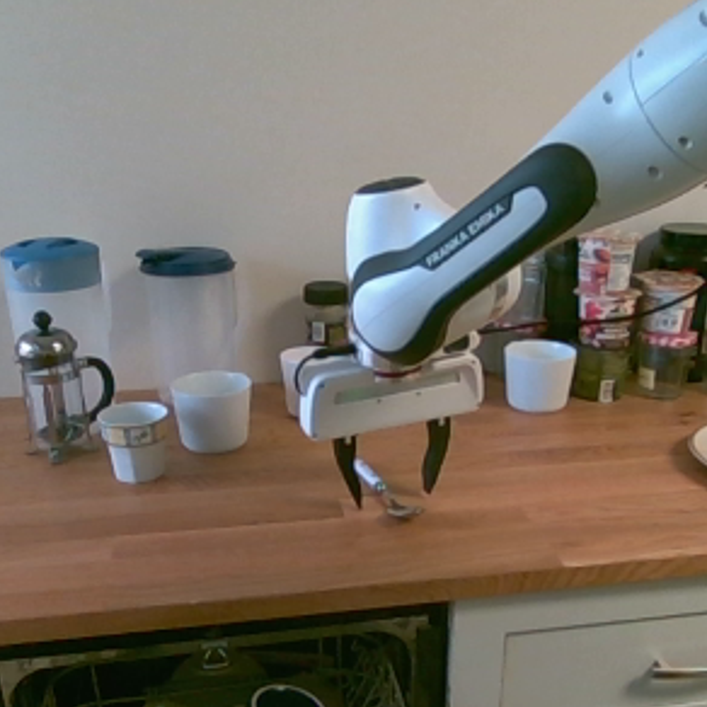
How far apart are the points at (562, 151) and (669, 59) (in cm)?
9.1
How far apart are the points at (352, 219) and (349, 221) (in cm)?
0.5
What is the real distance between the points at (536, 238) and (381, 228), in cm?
21.4
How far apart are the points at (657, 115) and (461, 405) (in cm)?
42.7
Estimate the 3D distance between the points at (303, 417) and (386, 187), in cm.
24.5
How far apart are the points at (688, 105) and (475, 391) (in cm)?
43.1
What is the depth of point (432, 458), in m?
1.081
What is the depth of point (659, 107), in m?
0.664
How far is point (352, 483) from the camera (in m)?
1.061
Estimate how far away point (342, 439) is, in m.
1.030
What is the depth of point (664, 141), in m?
0.680
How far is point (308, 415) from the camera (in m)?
0.995
